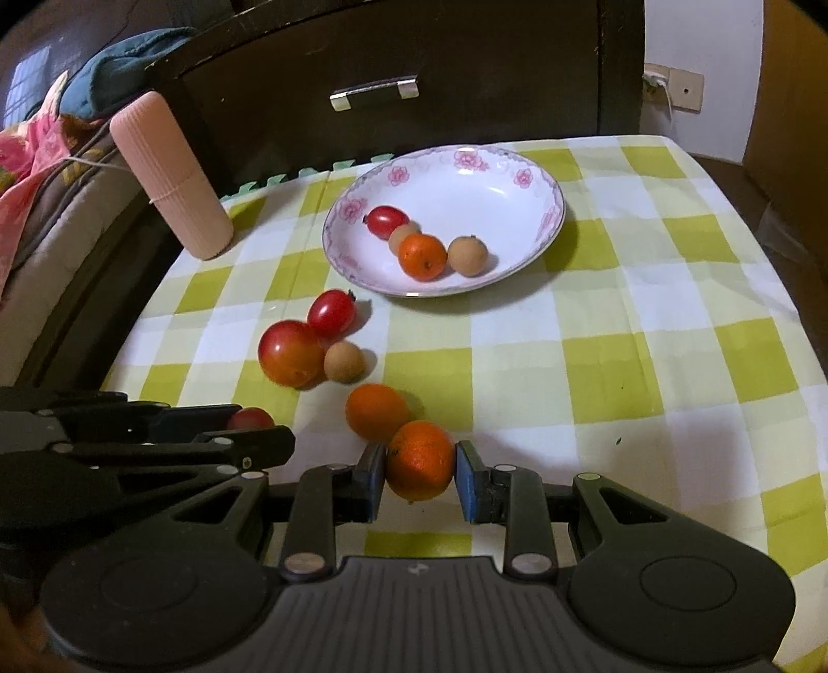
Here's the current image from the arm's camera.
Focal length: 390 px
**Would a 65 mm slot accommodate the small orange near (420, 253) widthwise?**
yep

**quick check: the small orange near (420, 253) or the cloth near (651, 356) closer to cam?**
cloth

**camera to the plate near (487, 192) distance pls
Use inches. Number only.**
11.9

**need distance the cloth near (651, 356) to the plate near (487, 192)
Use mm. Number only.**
190

